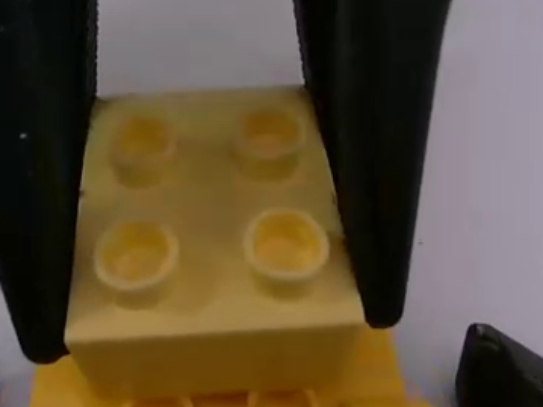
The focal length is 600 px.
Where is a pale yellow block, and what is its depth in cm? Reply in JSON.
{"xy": [217, 333], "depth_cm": 6.8}
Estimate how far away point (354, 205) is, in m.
0.068
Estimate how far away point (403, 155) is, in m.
0.064
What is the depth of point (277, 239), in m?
0.074
